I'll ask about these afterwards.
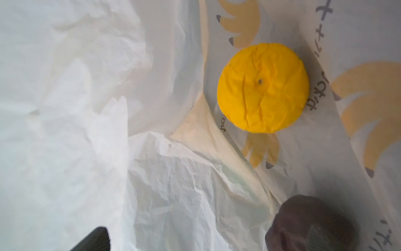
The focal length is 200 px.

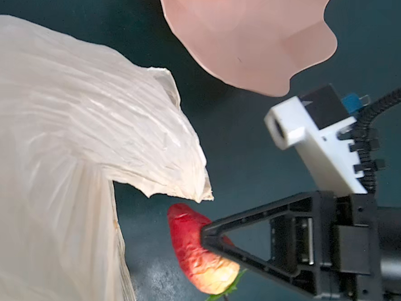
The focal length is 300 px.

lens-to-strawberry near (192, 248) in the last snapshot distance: 242 mm
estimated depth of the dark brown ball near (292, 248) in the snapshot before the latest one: 145 mm
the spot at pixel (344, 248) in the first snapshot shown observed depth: 80 mm
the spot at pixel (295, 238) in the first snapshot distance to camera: 144 mm
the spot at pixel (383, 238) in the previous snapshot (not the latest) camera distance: 132 mm
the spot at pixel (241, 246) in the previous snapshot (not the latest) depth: 216 mm
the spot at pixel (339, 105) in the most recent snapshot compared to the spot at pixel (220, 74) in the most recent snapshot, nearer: the spot at pixel (339, 105) in the most recent snapshot
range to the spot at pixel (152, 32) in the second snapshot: 341 mm
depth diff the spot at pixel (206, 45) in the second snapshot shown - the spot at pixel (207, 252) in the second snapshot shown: 106 mm
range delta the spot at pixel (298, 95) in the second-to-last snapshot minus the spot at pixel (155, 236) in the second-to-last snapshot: -116 mm
